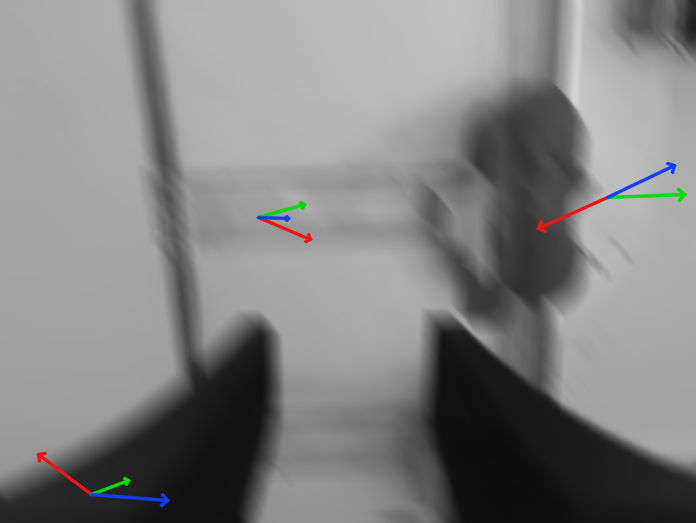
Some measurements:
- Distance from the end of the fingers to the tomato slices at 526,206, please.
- 128mm
